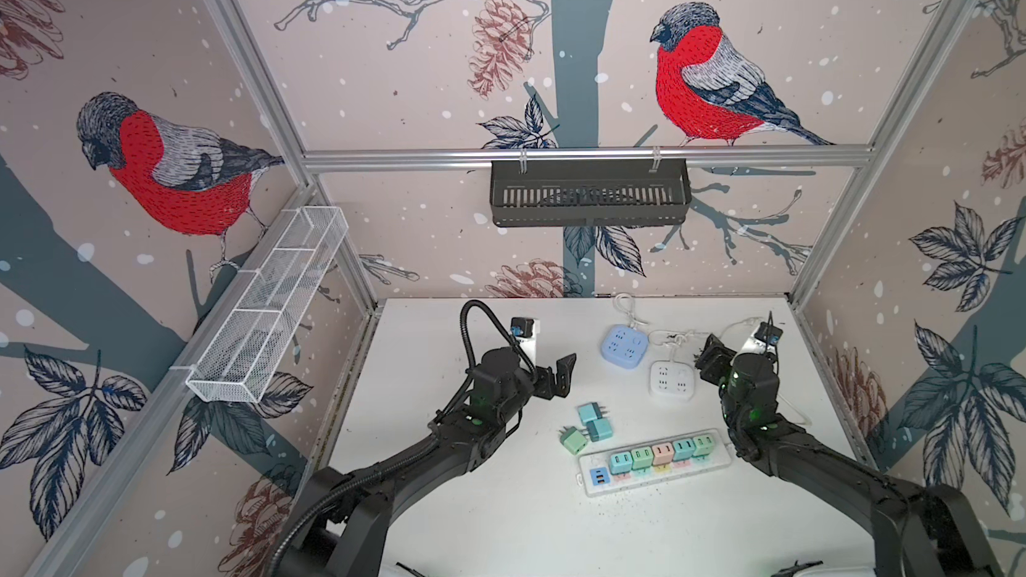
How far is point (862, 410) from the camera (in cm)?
101.0
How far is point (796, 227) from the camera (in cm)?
109.6
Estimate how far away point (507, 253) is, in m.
1.171
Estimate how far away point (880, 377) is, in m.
0.944
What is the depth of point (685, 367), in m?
1.059
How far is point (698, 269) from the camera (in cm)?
122.1
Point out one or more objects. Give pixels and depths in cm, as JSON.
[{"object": "blue socket white cable", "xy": [632, 319], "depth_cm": 116.5}, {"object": "blue square power socket", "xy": [622, 345], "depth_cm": 108.9}]
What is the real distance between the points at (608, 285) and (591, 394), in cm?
35.3
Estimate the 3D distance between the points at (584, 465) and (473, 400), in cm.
33.5
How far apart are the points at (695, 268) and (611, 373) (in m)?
0.387
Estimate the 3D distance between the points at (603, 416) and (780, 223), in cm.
64.0
